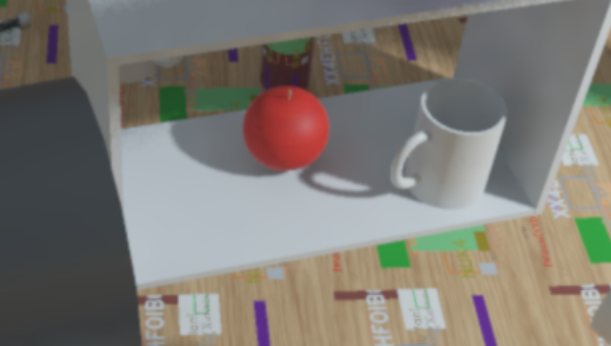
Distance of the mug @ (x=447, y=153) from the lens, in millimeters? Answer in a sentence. That's 1037mm.
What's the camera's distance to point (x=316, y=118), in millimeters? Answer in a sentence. I'd say 1062mm.
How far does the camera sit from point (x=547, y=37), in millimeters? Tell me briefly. Close to 1025mm.
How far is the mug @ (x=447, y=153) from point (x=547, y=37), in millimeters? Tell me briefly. Approximately 137mm.
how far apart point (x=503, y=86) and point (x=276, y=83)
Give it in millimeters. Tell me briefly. Just about 231mm.
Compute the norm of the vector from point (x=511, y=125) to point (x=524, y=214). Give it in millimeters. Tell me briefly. About 90mm apart.
